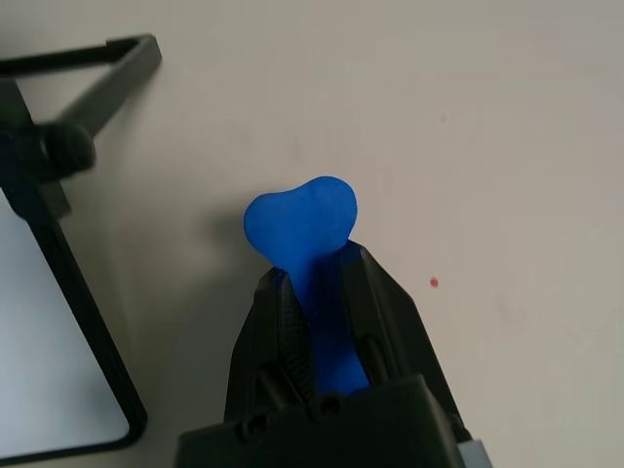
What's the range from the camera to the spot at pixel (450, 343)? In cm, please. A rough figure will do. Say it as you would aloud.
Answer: eighteen centimetres
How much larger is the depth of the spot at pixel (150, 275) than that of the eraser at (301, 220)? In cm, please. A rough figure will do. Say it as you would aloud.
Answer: five centimetres
